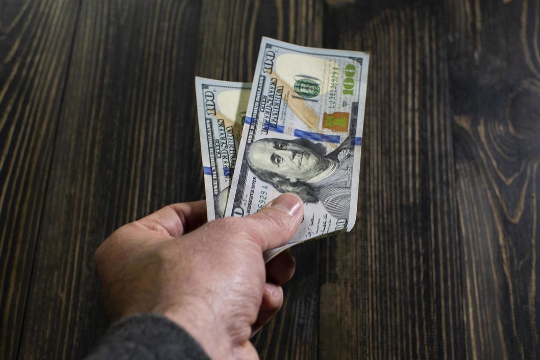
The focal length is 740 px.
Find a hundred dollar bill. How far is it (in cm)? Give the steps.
Location: (302, 135)
Opposite edges: (291, 245), (313, 49)
Size in pixels = sqrt((313 - 291)**2 + (245 - 49)**2) = 197 px
Real size ~ 11.5 cm
Distance from the camera = focal length * real size / size in pixels = 740 * 11.5 / 197 = 43.2 cm
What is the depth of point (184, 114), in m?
0.503
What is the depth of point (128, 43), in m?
0.528
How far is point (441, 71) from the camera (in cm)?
51.1
